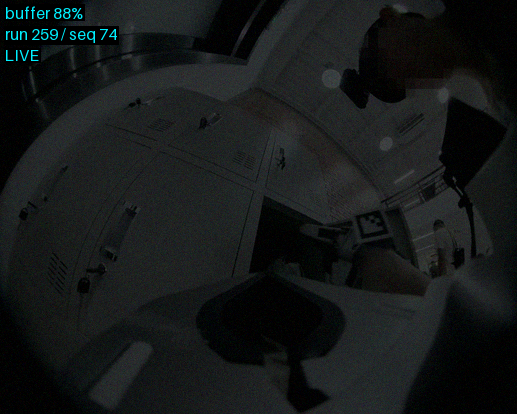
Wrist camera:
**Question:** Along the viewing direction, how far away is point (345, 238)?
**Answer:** 19.5 cm

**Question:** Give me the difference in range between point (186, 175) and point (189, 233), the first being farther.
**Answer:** 4.4 cm

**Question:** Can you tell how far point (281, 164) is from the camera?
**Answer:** 42.0 cm

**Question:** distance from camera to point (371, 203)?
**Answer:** 228.3 cm

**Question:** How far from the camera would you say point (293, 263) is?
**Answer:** 33.8 cm

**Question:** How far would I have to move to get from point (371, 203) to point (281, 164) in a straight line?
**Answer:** 315.6 cm

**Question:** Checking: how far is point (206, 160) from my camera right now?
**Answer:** 29.0 cm

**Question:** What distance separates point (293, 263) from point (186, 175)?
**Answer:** 37.1 cm

